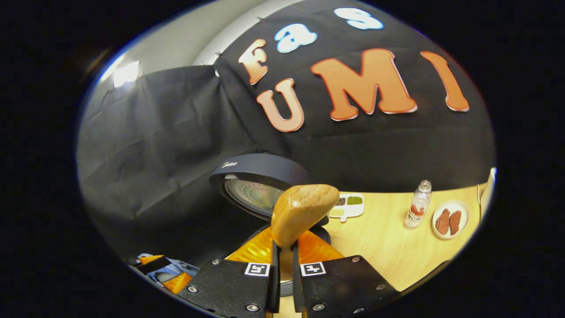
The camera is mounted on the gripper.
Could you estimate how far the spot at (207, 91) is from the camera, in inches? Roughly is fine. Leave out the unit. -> 32
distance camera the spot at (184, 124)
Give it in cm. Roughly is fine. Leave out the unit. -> 72
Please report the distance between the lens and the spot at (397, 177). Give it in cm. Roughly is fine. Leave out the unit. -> 46
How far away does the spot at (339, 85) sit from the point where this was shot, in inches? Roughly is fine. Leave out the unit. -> 17
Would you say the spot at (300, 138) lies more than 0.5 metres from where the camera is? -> yes
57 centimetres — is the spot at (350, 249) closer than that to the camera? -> yes
